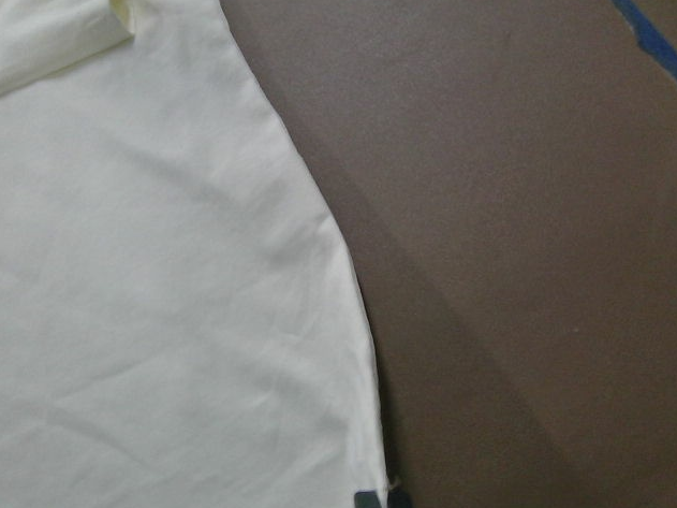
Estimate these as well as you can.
depth of the point at 261,78	24 cm.
the point at 53,34 depth from viewpoint	26 cm.
distance from camera to the point at 212,403	20 cm.
the point at 657,411 camera depth	17 cm.
